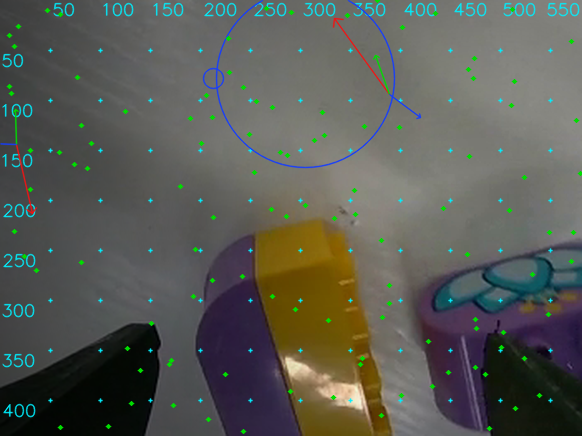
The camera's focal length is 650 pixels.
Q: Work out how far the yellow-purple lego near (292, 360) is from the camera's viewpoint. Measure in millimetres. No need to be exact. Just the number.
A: 163
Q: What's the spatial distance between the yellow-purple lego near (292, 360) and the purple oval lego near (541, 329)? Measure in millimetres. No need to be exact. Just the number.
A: 63
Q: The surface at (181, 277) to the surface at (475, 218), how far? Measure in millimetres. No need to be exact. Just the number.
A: 86
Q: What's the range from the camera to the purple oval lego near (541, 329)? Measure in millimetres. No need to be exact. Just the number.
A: 157
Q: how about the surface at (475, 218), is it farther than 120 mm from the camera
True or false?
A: True.
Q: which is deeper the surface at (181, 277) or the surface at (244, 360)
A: surface at (181, 277)
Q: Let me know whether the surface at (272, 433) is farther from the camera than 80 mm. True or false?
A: True.
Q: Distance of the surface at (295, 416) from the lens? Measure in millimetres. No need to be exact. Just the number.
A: 168
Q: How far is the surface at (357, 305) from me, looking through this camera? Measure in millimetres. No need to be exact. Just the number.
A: 167
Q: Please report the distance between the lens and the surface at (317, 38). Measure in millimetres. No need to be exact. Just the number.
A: 170
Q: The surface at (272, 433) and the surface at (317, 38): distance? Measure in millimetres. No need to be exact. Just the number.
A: 103
